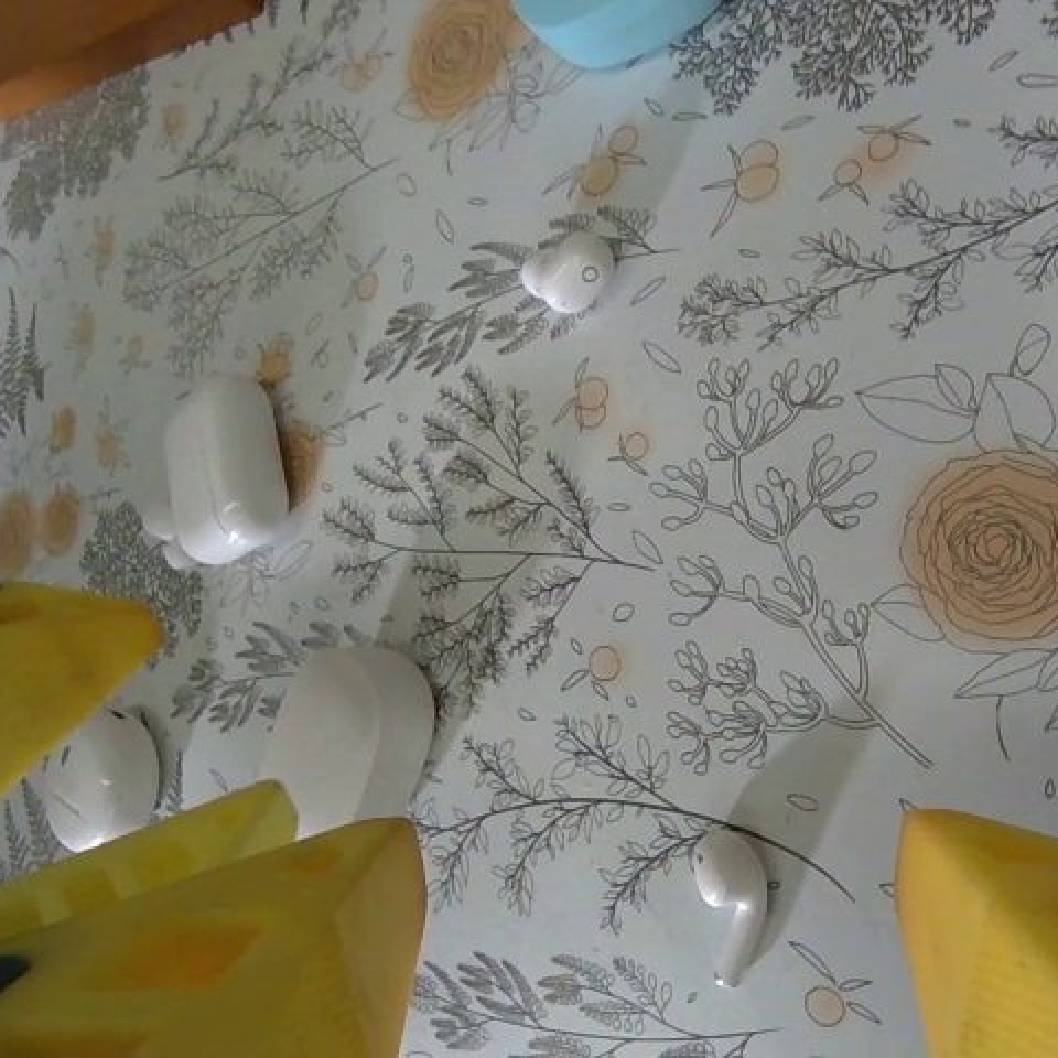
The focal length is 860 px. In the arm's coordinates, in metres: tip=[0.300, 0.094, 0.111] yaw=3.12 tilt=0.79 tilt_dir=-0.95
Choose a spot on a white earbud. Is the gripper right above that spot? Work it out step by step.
White earbud: pixel (730, 889)
Spot straight below the gripper: (903, 765)
Gap right in the image ≈ -0.035 m
Gap up in the image ≈ -0.027 m
Image right, in the arm's axes = (cos(yaw), sin(yaw)) = (cos(3.12), sin(3.12)) = (-1.000, 0.022)
Image up, in the arm's axes = (-sin(yaw), cos(yaw)) = (-0.022, -1.000)
Move = gap right · image right + gap up · image up = -0.035 · (-1.000, 0.022) + (-0.027) · (-0.022, -1.000) = (0.036, 0.026) m
Goal = tip + move = (0.300, 0.094) + (0.036, 0.026) = (0.336, 0.120) m
Length of the move = √(0.036² + 0.026²) = 0.044 m
Lined up (within 0.02 m)? 0.044 ≥ 0.02, so no
